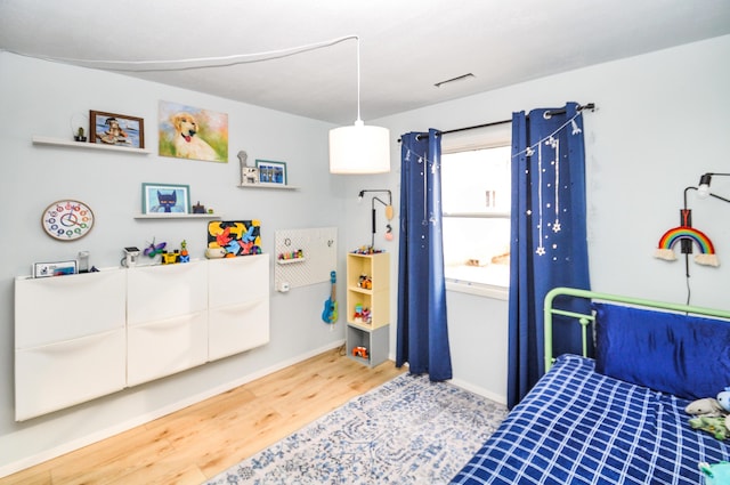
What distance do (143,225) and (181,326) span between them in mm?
765

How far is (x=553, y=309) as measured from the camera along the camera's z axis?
7.63 ft

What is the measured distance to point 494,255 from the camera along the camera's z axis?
3.01 meters

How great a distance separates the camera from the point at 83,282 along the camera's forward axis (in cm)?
214

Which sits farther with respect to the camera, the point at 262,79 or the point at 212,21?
the point at 262,79

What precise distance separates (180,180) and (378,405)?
224 centimetres

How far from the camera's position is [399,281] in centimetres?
326

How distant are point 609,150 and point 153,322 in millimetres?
3136

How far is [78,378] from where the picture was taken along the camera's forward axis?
2.13m

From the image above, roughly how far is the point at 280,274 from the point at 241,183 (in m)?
0.89

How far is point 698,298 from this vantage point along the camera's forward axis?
6.27ft

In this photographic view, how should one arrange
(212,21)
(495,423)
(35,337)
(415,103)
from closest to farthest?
(212,21), (35,337), (495,423), (415,103)

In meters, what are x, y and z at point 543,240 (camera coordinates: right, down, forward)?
(1.18, -0.02, 2.35)

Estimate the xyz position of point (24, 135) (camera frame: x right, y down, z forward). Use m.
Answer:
(-1.95, -0.62, 2.04)

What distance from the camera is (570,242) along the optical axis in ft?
7.42

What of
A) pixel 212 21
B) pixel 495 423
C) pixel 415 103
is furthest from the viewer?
pixel 415 103

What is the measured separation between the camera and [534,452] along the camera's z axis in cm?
128

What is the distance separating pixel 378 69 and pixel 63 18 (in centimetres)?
159

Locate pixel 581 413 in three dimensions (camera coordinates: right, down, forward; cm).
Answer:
(93, 74, 154)

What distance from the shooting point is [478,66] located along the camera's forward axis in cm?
222

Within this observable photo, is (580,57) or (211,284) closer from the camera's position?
(580,57)

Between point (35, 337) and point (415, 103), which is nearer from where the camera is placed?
point (35, 337)

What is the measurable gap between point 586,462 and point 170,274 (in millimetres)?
2535
